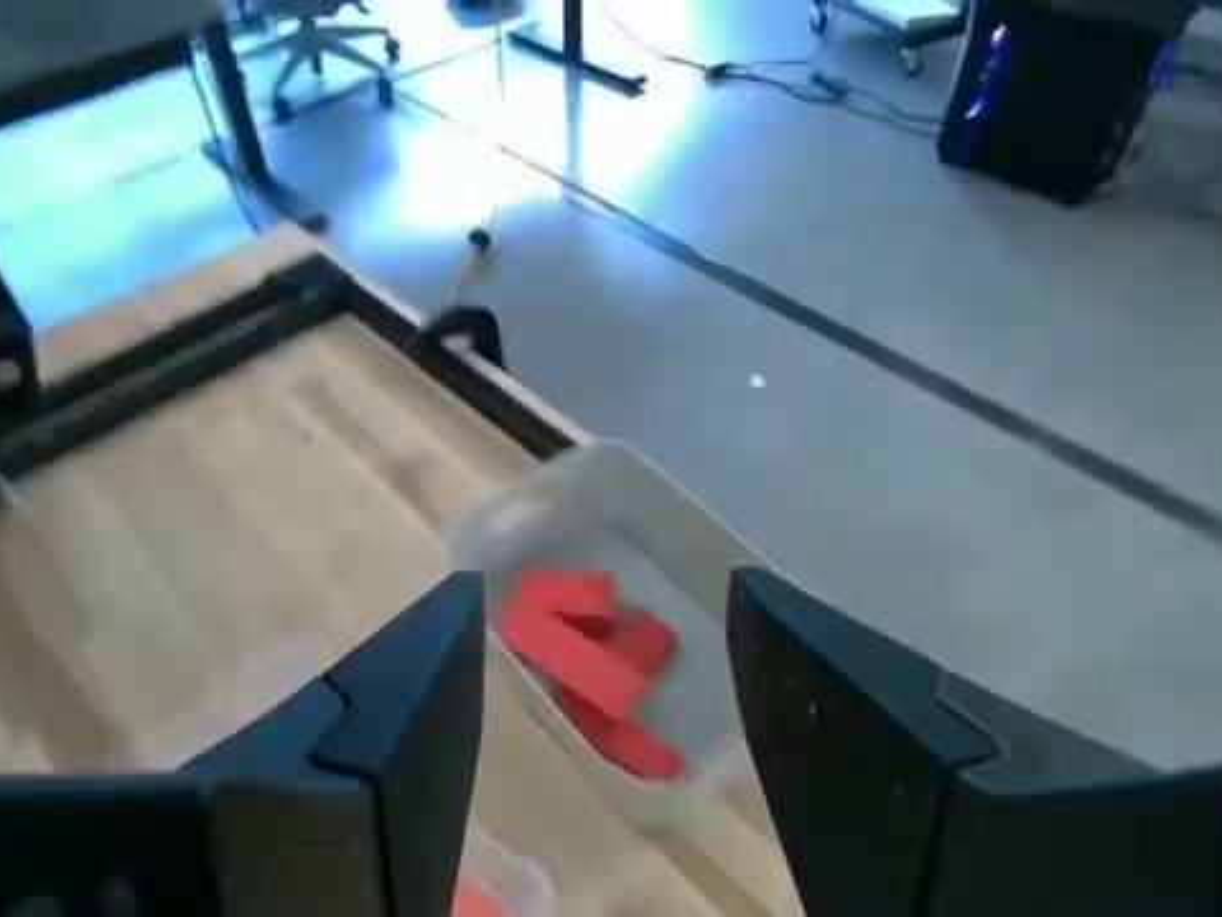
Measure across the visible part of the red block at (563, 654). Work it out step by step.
Real size ≈ 8.6 cm
Endpoints: (507, 617), (634, 702)
Apparent size = √((634 - 507)² + (702 - 617)²) = 153 px
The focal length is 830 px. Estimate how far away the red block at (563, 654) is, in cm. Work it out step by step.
Depth = focal length × real size / apparent size = 830 × 8.6 / 153 = 46.7 cm
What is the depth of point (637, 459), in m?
0.513
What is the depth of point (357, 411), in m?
0.679
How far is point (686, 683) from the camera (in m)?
0.494
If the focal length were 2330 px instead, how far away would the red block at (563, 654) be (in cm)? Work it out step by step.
Depth = focal length × real size / apparent size = 2330 × 8.6 / 153 = 131.0 cm
